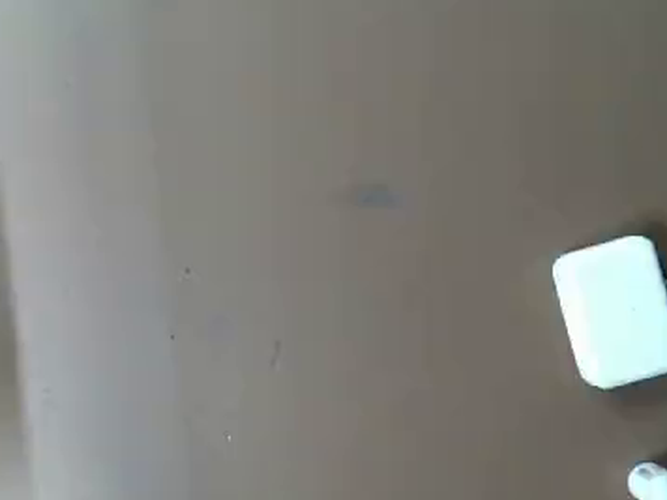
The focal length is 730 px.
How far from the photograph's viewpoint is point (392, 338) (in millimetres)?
587

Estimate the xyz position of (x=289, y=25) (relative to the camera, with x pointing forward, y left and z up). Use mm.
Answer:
(601, 36, 180)

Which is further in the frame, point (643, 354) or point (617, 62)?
point (617, 62)

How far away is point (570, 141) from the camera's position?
598 mm

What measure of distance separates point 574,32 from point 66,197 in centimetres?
43.1

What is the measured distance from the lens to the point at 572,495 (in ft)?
1.905

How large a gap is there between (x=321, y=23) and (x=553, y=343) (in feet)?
1.046

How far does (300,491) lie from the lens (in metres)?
0.579

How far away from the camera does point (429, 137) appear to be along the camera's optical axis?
0.597 m

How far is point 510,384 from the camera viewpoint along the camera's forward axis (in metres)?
0.586

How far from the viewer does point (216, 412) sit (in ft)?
1.912

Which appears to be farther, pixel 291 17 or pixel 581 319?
pixel 291 17

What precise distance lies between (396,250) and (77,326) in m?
0.269

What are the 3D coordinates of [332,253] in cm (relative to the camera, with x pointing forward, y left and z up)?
(59.1, 0.1, -0.4)

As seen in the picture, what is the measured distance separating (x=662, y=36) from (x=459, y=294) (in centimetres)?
26.0

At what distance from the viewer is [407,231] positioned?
59.3cm

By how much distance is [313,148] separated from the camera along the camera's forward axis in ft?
1.955

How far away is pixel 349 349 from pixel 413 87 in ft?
0.712

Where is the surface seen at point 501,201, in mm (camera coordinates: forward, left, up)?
(594, -134, 38)

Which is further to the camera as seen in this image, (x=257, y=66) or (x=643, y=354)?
(x=257, y=66)

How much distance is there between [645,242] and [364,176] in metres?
0.221
